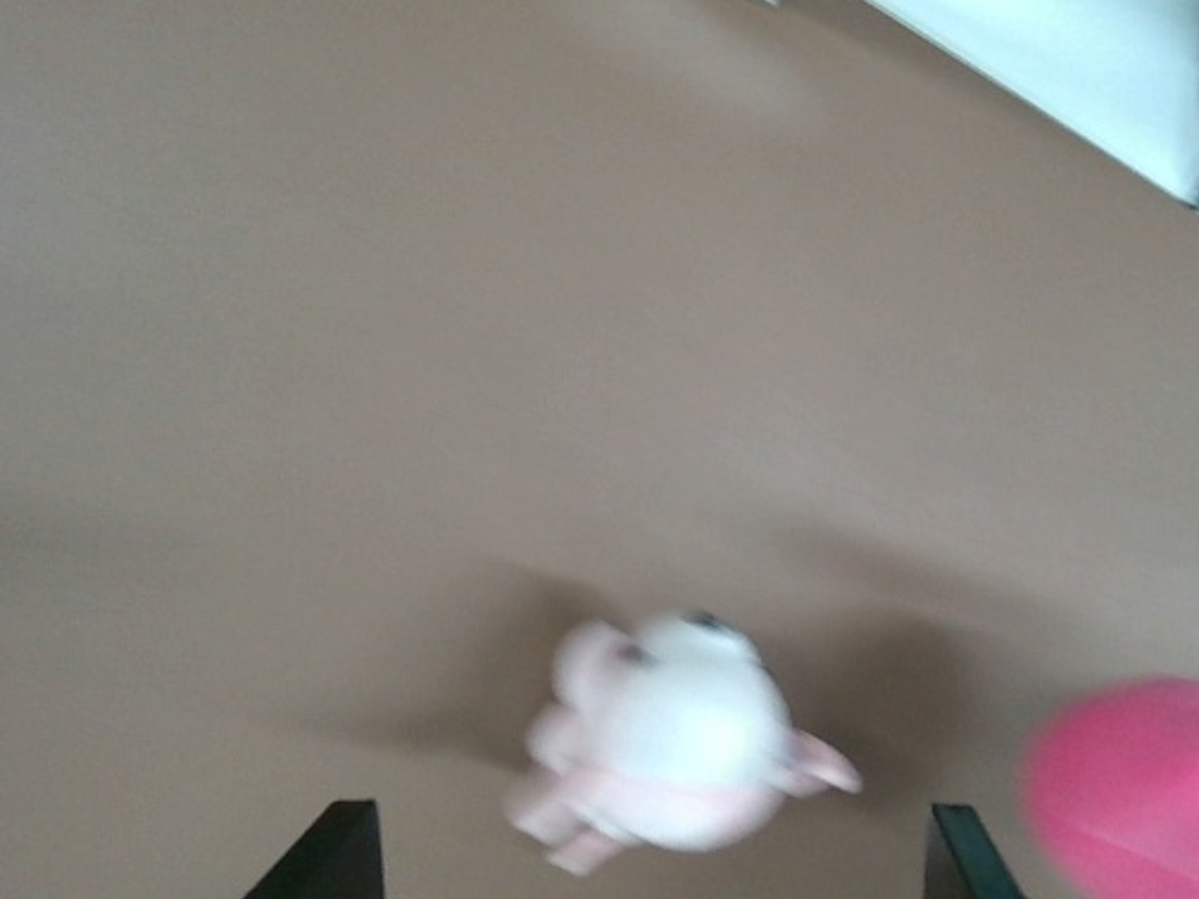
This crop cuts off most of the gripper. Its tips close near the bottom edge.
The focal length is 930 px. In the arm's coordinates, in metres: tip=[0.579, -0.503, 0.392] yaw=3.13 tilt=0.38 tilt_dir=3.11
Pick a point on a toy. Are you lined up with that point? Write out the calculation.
Toy: pixel (664, 747)
Spot straight below the gripper: (441, 563)
Offset right in the picture ≈ 0.079 m
Offset up in the picture ≈ -0.069 m
Picture right, in the arm's axes = (cos(yaw), sin(yaw)) = (cos(3.13), sin(3.13)) = (-1.000, 0.012)
Picture up, in the arm's axes = (-sin(yaw), cos(yaw)) = (-0.012, -1.000)
Move = offset right * picture right + offset up * picture up = 0.079 * (-1.000, 0.012) + (-0.069) * (-0.012, -1.000) = (-0.078, 0.070) m
Goal = tip + move = (0.579, -0.503) + (-0.078, 0.070) = (0.501, -0.433) m
Distance to move = sqrt((-0.078)^2 + 0.070^2) = 0.105 m
Lined up (within 0.02 m)? 0.105 >= 0.02, so no
